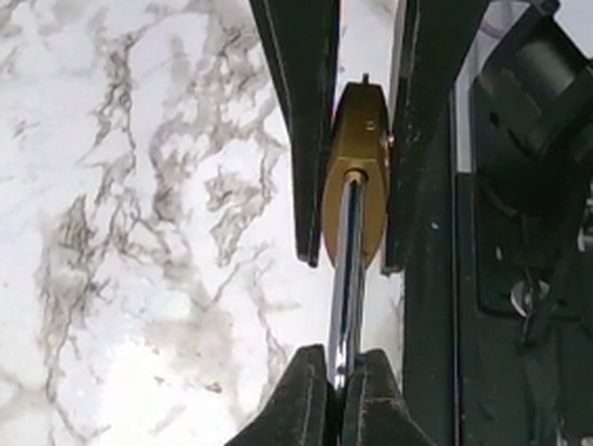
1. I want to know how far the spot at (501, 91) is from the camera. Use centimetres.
46.8 centimetres.
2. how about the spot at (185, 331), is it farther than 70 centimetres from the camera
No.
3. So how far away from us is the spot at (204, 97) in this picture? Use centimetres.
58.5 centimetres.
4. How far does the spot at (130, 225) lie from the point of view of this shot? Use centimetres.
52.3 centimetres.
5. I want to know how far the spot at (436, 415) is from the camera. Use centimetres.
47.4 centimetres.
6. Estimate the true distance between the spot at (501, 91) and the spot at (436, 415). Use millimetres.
193 millimetres.
